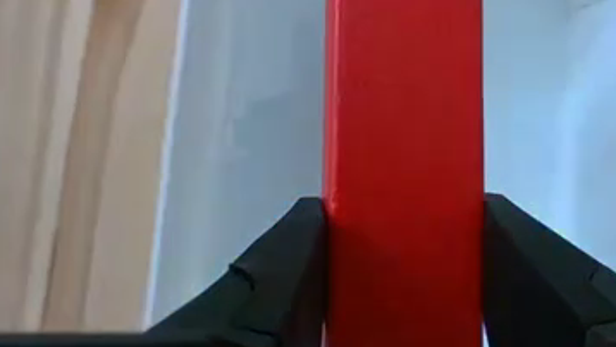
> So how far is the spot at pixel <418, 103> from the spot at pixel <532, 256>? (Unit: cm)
It comes to 3.2 cm.
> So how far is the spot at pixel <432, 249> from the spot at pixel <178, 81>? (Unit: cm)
It comes to 11.9 cm.
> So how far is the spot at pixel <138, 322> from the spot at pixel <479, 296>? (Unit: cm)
It comes to 13.1 cm.
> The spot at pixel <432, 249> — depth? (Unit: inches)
3.7 in from the camera.
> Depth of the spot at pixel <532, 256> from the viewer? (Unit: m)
Its depth is about 0.078 m.
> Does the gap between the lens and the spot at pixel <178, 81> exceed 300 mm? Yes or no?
No.
